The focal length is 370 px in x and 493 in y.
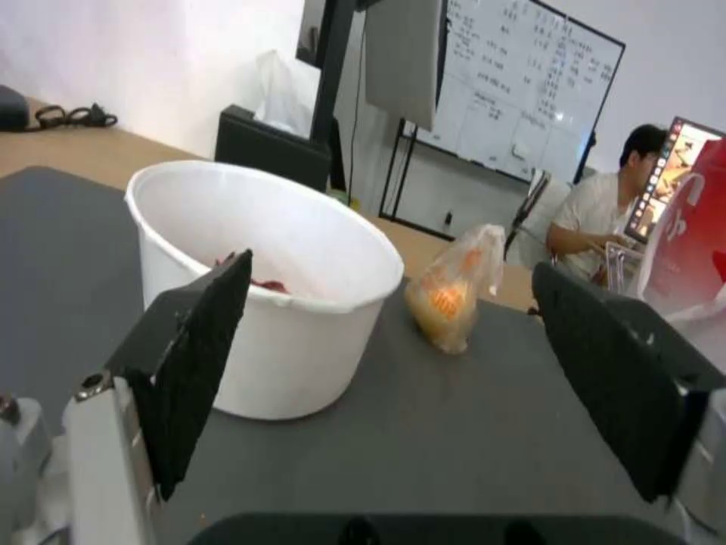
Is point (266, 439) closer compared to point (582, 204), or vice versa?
point (266, 439)

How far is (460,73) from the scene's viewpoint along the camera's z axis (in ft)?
9.038

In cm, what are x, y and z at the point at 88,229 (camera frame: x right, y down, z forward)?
(-30.3, -3.6, 40.2)

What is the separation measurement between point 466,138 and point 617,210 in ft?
4.086

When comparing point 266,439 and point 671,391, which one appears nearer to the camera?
point 671,391

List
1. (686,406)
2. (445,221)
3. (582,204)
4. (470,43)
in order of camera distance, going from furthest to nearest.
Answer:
(445,221), (470,43), (582,204), (686,406)

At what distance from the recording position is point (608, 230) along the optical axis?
191.5 cm

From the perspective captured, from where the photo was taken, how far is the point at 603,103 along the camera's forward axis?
2.946 metres

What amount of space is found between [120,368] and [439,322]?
39.2 centimetres

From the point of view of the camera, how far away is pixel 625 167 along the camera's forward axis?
193.6cm

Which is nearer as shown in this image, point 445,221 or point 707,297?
point 707,297

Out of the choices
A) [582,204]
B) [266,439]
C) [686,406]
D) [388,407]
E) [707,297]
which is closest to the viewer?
[686,406]

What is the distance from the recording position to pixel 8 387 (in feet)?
0.762

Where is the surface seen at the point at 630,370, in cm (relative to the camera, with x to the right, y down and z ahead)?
(6.4, 1.7, 8.7)

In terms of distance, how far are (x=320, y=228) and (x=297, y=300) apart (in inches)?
7.32

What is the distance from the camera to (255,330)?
0.250 meters

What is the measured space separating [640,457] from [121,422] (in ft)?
0.369

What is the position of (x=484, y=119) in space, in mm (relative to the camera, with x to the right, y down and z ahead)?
(957, -913, 2889)

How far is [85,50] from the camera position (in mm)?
675

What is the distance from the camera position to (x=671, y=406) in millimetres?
77

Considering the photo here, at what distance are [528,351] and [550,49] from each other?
286.2cm

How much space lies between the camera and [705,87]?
9.981ft

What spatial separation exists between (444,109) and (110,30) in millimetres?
2485
